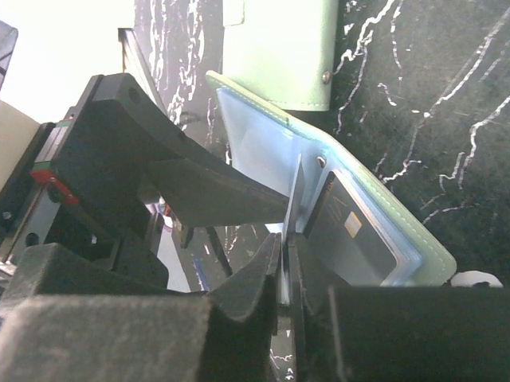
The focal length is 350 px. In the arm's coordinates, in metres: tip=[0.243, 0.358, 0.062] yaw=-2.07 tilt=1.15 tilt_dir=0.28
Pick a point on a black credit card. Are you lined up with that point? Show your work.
Black credit card: at (348, 246)
Going straight down, the gripper lands at: (284, 238)
Gap right in the picture ≈ 0.004 m
Gap up in the picture ≈ -0.008 m
Picture right, in the arm's axes = (cos(yaw), sin(yaw)) = (cos(-2.07), sin(-2.07)) = (-0.479, -0.878)
Picture up, in the arm's axes = (-sin(yaw), cos(yaw)) = (0.878, -0.479)
Move = gap right × picture right + gap up × picture up = 0.004 × (-0.479, -0.878) + (-0.008) × (0.878, -0.479) = (-0.009, 0.000) m
Target = tip + move = (0.243, 0.358) + (-0.009, 0.000) = (0.234, 0.358) m
Length of the move = √((-0.009)² + 0.000²) = 0.009 m
Lined up (within 0.02 m)? 0.009 < 0.02, so yes
